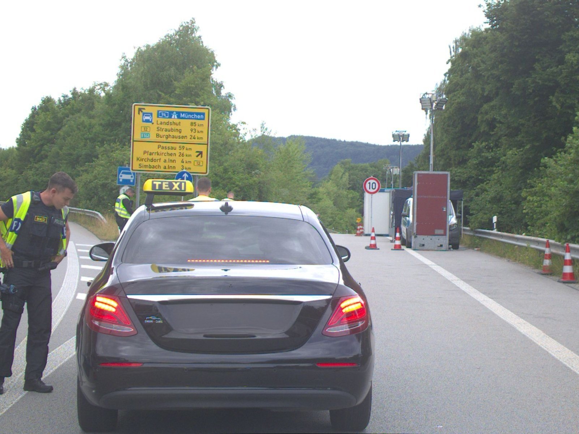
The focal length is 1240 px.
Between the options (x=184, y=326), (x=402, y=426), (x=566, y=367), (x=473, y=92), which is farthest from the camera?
(x=473, y=92)

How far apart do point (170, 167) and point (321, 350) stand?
46.3m

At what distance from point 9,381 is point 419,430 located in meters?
3.23

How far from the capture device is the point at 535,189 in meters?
45.0

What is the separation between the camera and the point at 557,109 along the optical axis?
143ft

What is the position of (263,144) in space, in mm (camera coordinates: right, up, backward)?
(-1509, 4175, -72273)

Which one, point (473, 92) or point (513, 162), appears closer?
point (513, 162)

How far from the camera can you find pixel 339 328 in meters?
7.05

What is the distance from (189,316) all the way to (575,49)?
120ft

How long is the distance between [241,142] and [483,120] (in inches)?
504

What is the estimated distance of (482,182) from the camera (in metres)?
59.2

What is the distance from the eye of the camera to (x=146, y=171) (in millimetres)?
57322

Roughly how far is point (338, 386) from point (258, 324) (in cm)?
56

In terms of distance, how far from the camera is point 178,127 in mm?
52873

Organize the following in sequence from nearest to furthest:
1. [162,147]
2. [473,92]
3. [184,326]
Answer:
[184,326]
[162,147]
[473,92]

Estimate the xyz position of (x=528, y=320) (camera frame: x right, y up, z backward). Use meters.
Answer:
(3.10, -1.33, -16.06)

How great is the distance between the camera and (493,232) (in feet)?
149

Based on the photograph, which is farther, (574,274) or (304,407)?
(574,274)

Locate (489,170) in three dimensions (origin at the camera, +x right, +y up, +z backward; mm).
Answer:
(9384, 2161, -58185)

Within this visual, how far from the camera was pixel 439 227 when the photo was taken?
139 ft

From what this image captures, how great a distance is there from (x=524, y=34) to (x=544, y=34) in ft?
2.21

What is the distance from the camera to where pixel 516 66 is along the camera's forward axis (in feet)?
142

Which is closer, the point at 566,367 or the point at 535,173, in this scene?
the point at 566,367
